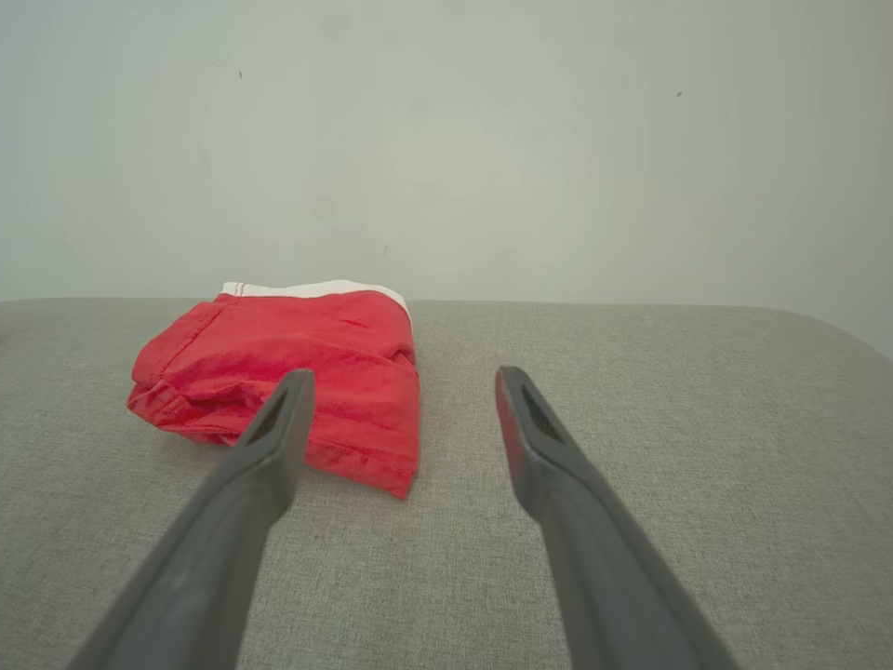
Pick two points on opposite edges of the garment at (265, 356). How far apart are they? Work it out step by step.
Real size ≈ 15.9 cm
Opposite edges: (168, 329), (417, 400)
Size in pixels = √((417 - 168)² + (400 - 329)²) = 259 px
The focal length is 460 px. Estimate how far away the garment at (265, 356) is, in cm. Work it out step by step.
Depth = focal length × real size / size in pixels = 460 × 15.9 / 259 = 28.2 cm
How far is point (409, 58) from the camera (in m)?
0.551
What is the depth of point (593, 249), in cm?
62.2
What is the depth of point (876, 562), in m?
0.199
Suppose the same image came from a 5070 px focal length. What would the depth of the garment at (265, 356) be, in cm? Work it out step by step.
Depth = focal length × real size / size in pixels = 5070 × 15.9 / 259 = 311.2 cm
